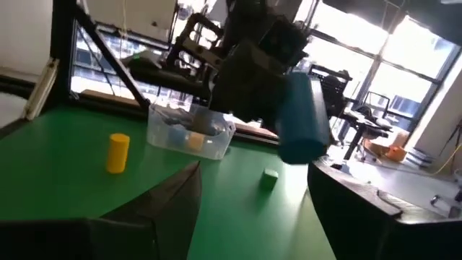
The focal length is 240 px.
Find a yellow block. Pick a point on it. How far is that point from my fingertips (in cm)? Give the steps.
Where the fingertips would meet: pixel (259, 171), depth: about 10.9 cm
Yellow block: pixel (119, 140), depth: about 38.1 cm
Ahead = object depth - fingertip depth = 38.1 - 10.9 = 27.2 cm
Right of the fingertips: about -20.0 cm
Down from the fingertips: about -0.4 cm
Total distance = sqrt(ahead^2 + right^2 + down^2) = sqrt(27.2^2 + (-20.0)^2 + (-0.4)^2) = 33.8 cm
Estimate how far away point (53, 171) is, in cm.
35.8
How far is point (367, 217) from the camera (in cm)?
6.6
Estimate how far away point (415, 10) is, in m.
3.465
